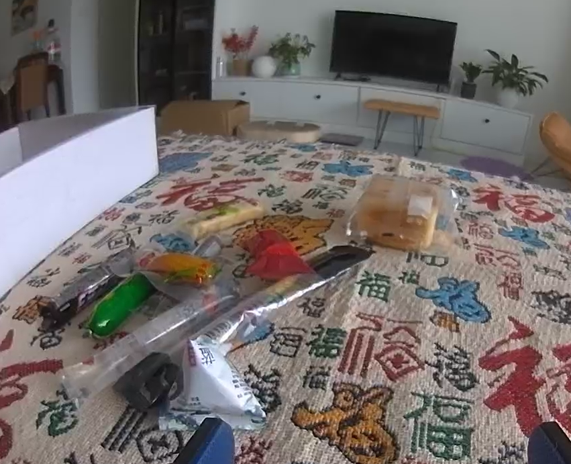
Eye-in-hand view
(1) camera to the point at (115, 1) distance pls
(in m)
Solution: 3.56
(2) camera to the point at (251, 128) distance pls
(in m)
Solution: 2.87
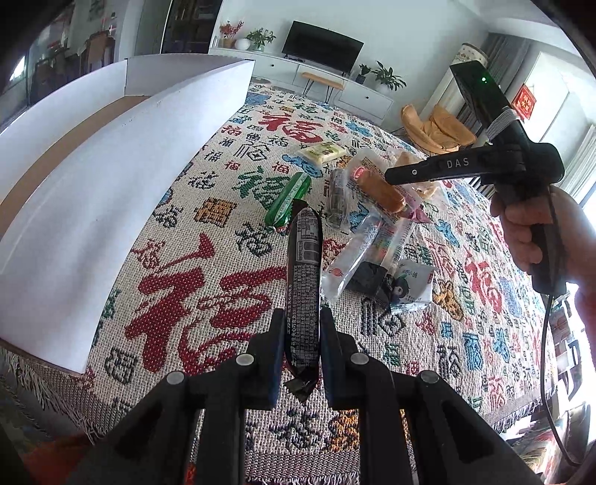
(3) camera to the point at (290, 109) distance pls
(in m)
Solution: 0.43
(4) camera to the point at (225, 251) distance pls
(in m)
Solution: 0.18
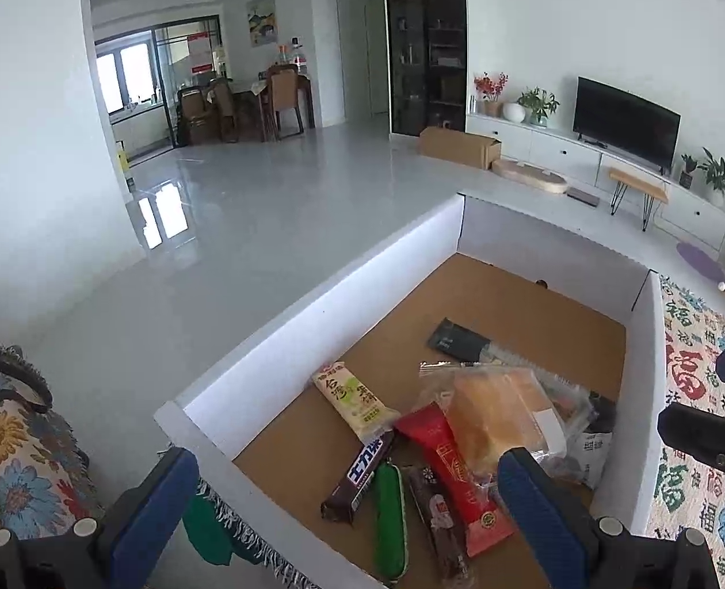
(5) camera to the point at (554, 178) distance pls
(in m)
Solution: 2.34
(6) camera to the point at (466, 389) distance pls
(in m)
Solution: 0.23
